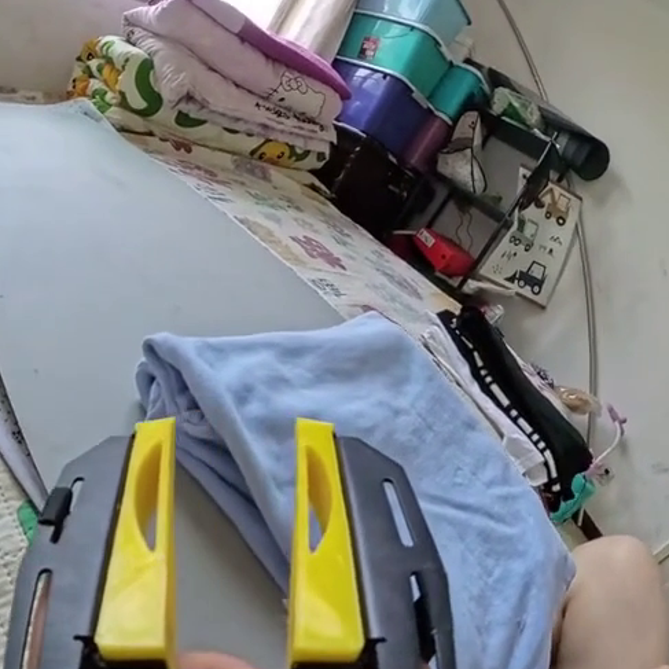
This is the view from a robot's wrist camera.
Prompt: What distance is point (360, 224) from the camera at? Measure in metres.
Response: 2.250

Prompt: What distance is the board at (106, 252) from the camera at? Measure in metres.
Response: 0.394

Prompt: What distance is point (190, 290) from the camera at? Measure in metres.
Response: 0.418

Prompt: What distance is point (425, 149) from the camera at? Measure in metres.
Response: 2.196

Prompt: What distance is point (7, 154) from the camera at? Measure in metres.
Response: 0.499

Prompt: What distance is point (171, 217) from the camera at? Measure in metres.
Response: 0.577

